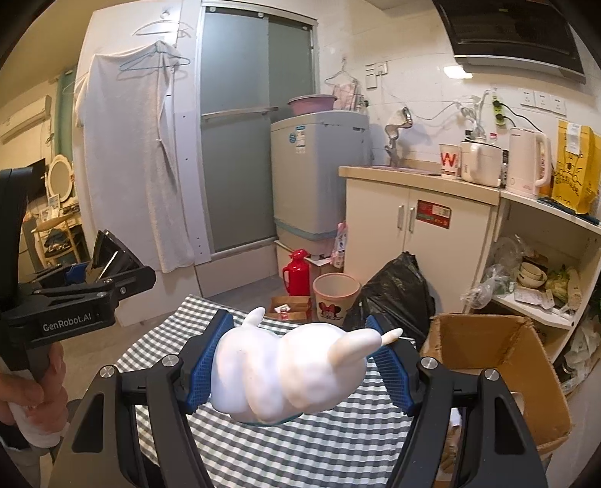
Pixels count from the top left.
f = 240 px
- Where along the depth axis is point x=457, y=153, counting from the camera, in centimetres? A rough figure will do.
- Approximately 66 cm
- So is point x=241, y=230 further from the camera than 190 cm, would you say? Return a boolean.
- False
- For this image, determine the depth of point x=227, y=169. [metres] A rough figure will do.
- Approximately 1.34 m
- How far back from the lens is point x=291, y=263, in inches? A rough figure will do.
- Approximately 49 in
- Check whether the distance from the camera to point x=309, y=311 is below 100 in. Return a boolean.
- True
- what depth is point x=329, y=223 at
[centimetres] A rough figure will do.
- Approximately 124 cm
